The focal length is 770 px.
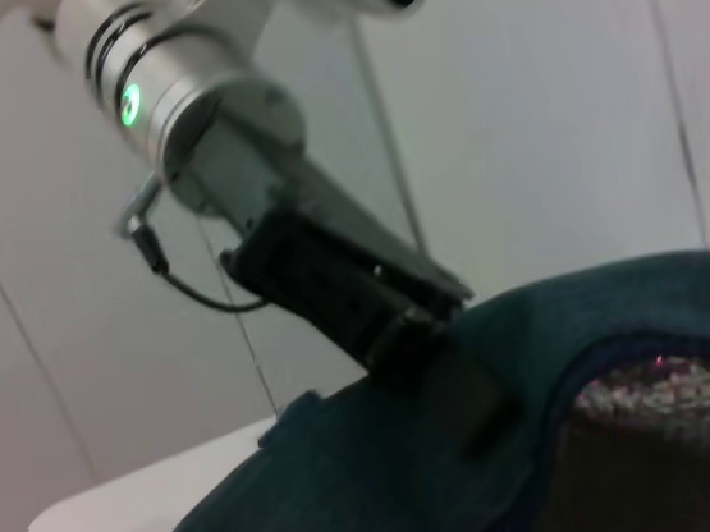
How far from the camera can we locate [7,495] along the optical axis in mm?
1369

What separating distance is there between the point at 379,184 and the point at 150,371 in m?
0.521

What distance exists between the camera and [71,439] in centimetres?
136.6

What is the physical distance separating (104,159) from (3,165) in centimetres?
15.2

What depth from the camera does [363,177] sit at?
4.083 feet

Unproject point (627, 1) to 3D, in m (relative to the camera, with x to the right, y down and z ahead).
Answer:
(0.191, -0.185, 0.550)

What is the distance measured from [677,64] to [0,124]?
1008 millimetres

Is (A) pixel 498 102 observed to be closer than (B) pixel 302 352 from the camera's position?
Yes

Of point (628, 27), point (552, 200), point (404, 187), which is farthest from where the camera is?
point (404, 187)

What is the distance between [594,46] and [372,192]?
0.666m

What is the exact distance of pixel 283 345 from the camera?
4.524 feet

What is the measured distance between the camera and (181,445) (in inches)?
55.63

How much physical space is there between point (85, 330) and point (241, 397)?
0.974 feet

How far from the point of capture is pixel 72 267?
4.180 ft

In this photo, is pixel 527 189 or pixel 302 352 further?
pixel 302 352

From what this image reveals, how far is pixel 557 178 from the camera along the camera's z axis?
0.738 metres

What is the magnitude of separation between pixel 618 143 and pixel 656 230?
0.248ft

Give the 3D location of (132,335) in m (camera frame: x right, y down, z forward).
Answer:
(-0.383, 0.120, 1.331)

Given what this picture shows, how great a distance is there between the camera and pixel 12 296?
4.169ft

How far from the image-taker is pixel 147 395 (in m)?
1.371

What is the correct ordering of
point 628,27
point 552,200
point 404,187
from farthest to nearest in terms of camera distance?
point 404,187 → point 552,200 → point 628,27

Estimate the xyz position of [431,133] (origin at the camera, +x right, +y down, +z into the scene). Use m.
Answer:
(0.099, -0.171, 1.000)
